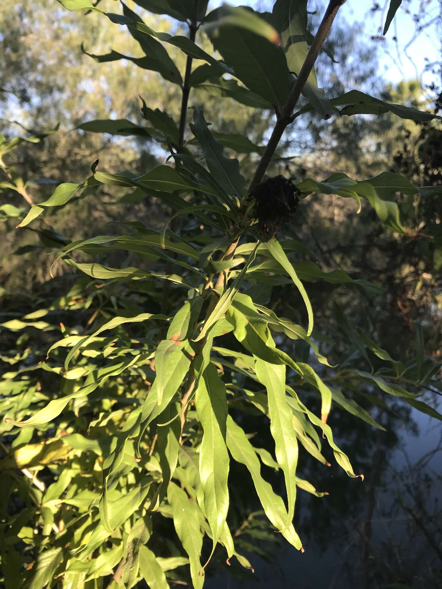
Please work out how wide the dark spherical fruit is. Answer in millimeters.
I'd put it at 29 mm.
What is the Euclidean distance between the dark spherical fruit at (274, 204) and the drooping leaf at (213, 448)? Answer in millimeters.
About 131 mm, straight-line.
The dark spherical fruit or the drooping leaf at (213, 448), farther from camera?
I'd go with the drooping leaf.
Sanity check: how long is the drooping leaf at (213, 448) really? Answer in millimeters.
Estimated 98 mm.
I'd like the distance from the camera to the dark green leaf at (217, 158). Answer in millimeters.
229 mm, roughly.
